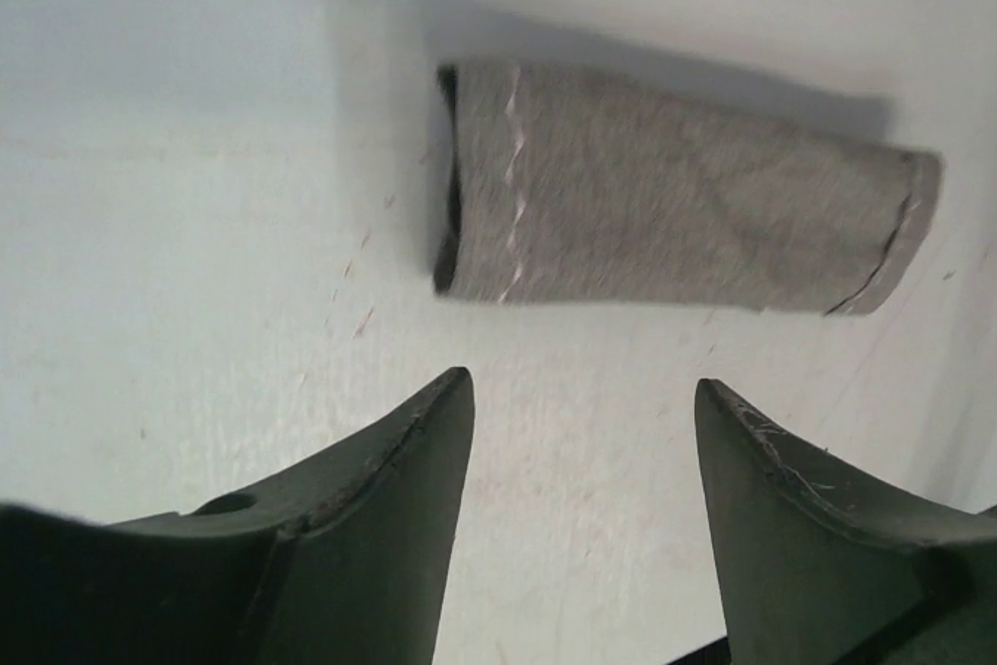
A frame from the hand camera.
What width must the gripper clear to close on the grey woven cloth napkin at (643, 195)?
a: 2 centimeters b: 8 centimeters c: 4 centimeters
b
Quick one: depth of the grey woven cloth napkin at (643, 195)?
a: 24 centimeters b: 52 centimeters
a
